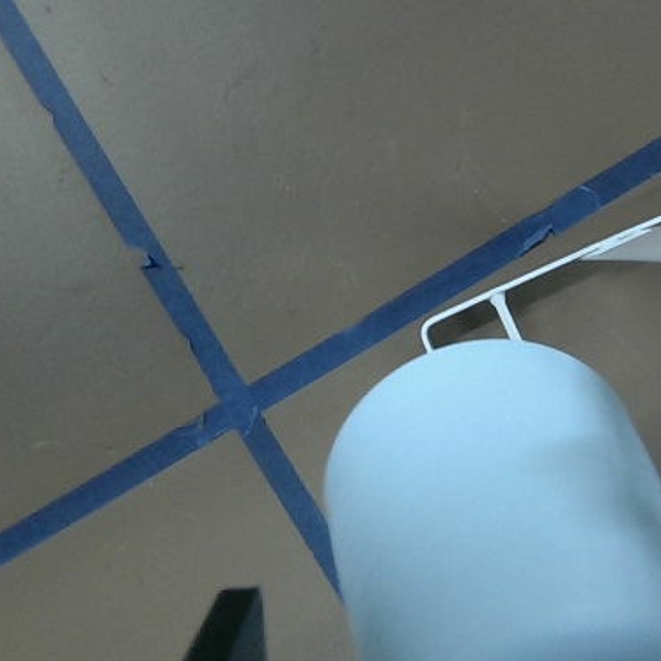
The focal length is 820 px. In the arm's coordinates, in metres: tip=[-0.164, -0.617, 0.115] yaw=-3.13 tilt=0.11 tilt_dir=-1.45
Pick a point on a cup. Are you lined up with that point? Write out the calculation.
Cup: pixel (536, 544)
Spot straight below the gripper: (491, 608)
Offset right in the picture: about 0.005 m
Offset up in the picture: about 0.021 m
Picture right, in the arm's axes = (cos(yaw), sin(yaw)) = (cos(-3.13), sin(-3.13)) = (-1.000, -0.012)
Picture up, in the arm's axes = (-sin(yaw), cos(yaw)) = (0.012, -1.000)
Move = offset right * picture right + offset up * picture up = 0.005 * (-1.000, -0.012) + 0.021 * (0.012, -1.000) = (-0.005, -0.021) m
Goal = tip + move = (-0.164, -0.617) + (-0.005, -0.021) = (-0.169, -0.638) m
Distance to move = sqrt((-0.005)^2 + (-0.021)^2) = 0.022 m
Lined up (within 0.02 m)? 0.022 >= 0.02, so no
